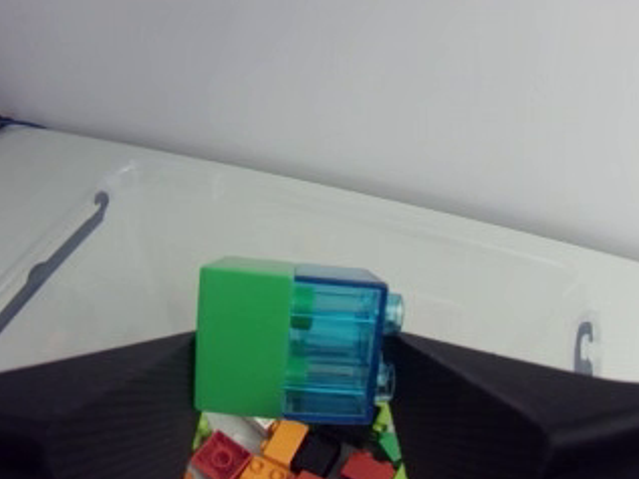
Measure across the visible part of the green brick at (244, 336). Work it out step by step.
True size ≈ 2.1 cm
Edges: (199, 333), (287, 340)
Apparent size = sqrt((287 - 199)^2 + (340 - 333)^2) = 88 px
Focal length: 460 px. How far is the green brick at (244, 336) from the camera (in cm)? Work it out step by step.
Depth = focal length * true size / apparent size = 460 * 2.1 / 88 = 11.0 cm
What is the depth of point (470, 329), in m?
0.241
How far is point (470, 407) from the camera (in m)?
0.069
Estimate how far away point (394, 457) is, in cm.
26.8
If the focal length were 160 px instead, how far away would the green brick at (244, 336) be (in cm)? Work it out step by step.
Depth = focal length * true size / apparent size = 160 * 2.1 / 88 = 3.8 cm
